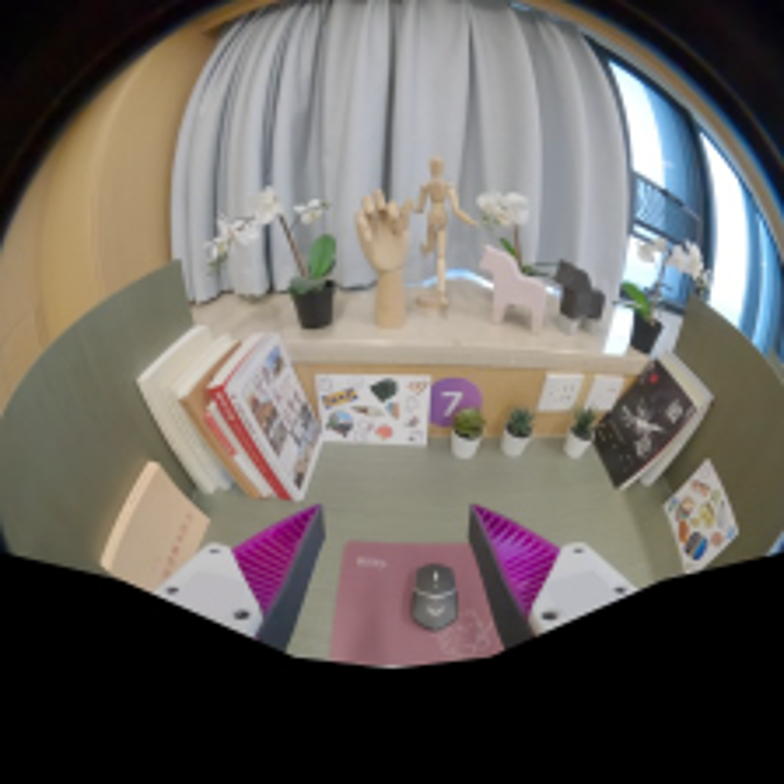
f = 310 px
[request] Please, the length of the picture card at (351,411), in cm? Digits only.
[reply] 21.2
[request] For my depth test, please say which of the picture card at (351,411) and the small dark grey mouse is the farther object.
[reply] picture card
